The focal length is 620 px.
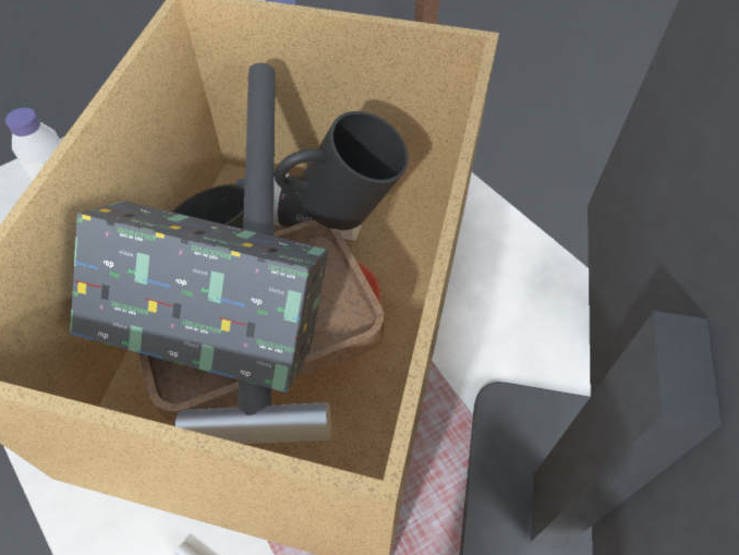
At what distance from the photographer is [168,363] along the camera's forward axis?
50.7 cm

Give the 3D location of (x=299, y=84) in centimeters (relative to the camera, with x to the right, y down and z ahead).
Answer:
(-7.0, -19.3, 61.8)

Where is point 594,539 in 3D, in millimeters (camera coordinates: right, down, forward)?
(154, 179, 430)

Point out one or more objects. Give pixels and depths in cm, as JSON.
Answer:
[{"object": "mug", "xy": [338, 183], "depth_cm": 51.8}, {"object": "box", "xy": [196, 292], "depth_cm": 43.7}, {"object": "hammer", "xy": [258, 219], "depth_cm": 50.0}]

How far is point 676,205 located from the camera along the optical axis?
375 millimetres

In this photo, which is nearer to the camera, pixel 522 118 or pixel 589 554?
pixel 589 554

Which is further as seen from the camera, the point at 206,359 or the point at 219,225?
the point at 219,225

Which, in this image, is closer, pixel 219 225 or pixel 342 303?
pixel 219 225

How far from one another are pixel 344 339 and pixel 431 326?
158mm

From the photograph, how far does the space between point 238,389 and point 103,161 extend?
21.7 cm

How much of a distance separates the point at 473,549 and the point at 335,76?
0.439 meters

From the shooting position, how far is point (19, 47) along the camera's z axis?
2.285m

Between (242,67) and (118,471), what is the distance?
39.6 cm

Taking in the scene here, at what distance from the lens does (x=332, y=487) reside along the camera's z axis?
32.2 centimetres

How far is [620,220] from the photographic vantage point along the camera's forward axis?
48.6 cm

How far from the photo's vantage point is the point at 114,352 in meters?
0.581

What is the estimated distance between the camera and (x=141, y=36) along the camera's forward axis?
1.744 feet

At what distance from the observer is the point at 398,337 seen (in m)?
0.613
